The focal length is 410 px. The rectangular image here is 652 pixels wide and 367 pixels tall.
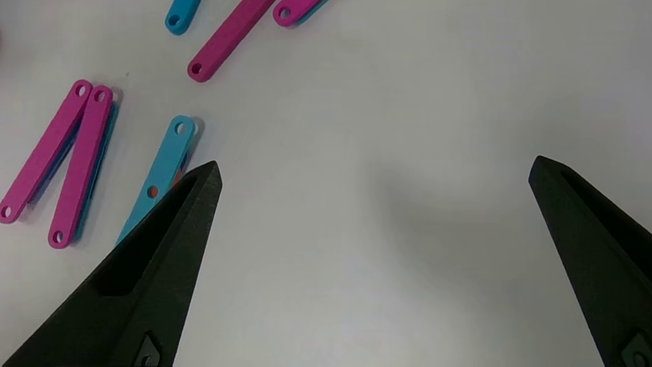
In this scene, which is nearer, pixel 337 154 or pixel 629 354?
pixel 629 354

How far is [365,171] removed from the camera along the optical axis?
266 millimetres

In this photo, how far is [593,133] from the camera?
9.20 inches

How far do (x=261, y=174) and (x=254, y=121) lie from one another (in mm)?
40

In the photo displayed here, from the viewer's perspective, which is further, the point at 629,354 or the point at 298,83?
the point at 298,83

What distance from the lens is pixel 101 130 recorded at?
0.32m

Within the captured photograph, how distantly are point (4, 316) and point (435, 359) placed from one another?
0.33 meters

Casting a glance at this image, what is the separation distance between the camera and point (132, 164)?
0.32 meters

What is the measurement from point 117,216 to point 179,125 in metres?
0.08

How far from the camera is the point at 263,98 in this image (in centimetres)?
29.8

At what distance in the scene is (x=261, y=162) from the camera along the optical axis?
0.29 metres

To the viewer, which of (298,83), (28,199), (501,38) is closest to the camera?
(501,38)

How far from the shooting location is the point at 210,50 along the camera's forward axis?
30.8 centimetres

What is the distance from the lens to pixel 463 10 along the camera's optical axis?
0.27 metres

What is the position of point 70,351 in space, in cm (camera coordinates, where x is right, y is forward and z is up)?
(-4.3, 6.9, -2.8)

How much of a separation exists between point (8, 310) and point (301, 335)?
24.2 cm

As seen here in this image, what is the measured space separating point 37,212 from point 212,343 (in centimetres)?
18.9

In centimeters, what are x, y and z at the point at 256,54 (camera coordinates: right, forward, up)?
(-5.1, 30.8, 9.6)

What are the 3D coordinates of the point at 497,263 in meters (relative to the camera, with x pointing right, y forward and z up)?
(0.101, 0.233, -0.047)

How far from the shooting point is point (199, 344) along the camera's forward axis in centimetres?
27.3

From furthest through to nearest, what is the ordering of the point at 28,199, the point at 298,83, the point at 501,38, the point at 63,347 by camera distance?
the point at 28,199
the point at 298,83
the point at 501,38
the point at 63,347

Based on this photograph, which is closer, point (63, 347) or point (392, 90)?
point (63, 347)

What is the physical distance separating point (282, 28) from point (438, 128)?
5.54 inches
